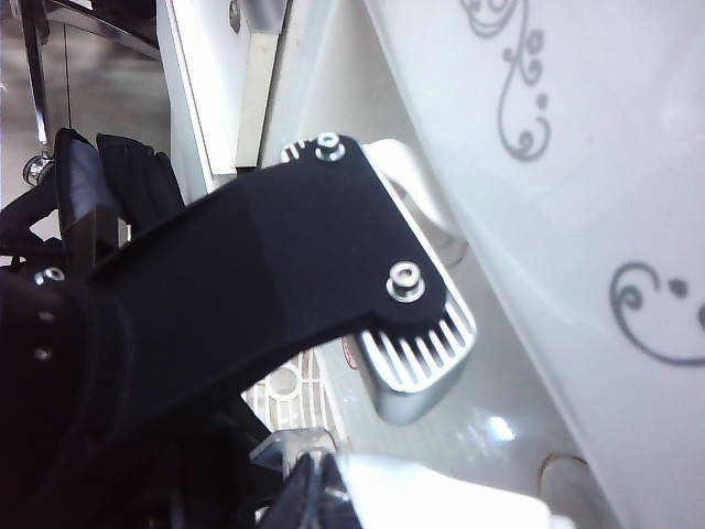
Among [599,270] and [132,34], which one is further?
[132,34]

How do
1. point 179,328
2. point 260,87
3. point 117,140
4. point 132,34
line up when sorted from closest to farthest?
point 179,328, point 260,87, point 117,140, point 132,34

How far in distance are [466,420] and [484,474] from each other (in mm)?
20

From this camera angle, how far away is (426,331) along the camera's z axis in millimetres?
91

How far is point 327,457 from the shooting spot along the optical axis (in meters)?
0.09

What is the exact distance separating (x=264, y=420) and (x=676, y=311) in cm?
27.1

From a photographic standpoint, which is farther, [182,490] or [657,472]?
[182,490]

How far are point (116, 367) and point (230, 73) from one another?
1.113 feet

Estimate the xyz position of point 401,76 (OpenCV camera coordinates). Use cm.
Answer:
(1.1, -4.9, 13.1)

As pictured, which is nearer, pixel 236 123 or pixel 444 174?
pixel 444 174

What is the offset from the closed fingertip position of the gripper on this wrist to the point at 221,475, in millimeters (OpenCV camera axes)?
(-25, 15, 29)

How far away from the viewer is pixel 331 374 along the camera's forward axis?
0.33 metres

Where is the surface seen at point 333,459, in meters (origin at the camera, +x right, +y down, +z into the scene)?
(-0.005, 0.035, 0.090)

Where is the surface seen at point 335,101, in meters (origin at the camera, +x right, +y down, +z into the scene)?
(-0.009, -0.060, 0.186)

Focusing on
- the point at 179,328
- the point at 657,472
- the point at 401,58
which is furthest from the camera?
the point at 401,58

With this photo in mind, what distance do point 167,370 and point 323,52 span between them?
0.13m

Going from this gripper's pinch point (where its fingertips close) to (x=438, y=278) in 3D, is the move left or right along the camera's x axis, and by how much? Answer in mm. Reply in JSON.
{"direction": "right", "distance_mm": 24}

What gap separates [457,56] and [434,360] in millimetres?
66

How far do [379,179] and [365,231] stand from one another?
1.6 cm

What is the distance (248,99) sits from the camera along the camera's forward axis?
0.38 m

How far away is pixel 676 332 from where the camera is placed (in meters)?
0.07

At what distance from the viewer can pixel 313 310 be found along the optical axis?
9.2 cm

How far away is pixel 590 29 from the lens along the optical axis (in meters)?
0.08

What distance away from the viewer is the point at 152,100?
1.36 m

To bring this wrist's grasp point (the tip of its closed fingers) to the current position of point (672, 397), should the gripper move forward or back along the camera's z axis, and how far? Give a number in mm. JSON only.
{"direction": "back", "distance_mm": 23}

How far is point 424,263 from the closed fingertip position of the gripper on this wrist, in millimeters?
43

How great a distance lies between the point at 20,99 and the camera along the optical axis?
1238mm
